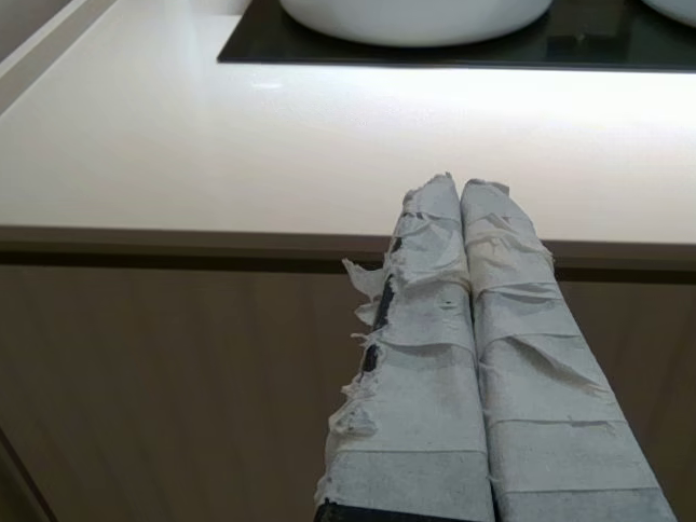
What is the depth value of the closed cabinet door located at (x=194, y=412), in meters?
0.632 meters from the camera.
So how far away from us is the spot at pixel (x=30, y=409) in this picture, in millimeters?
651 millimeters or so.
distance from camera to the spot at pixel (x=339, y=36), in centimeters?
The camera is 73.4 centimeters from the spot at pixel (x=339, y=36).
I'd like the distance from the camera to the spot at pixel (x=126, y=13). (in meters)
Close to 0.830 meters.
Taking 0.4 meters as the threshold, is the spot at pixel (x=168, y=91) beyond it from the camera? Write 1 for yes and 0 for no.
1
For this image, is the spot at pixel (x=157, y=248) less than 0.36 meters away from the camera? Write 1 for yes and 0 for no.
0
